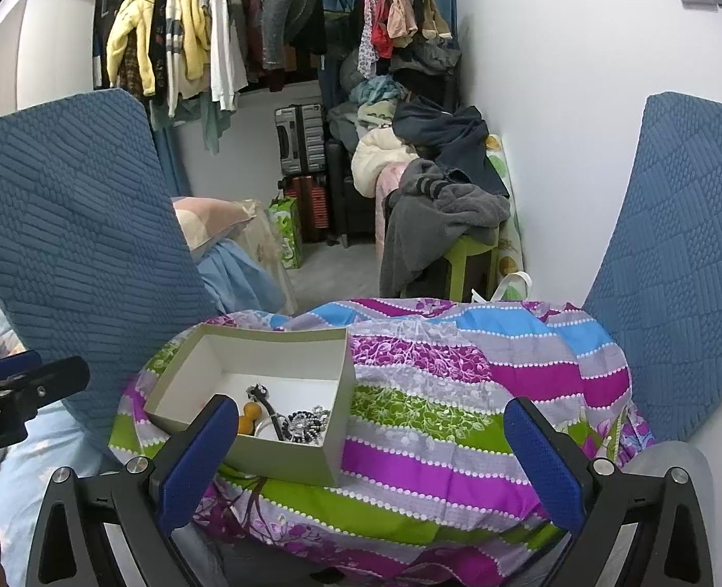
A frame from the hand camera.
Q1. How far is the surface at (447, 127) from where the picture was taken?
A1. 43.0 inches

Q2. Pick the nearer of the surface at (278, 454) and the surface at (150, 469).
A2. The surface at (150, 469)

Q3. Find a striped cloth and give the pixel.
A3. (474, 389)

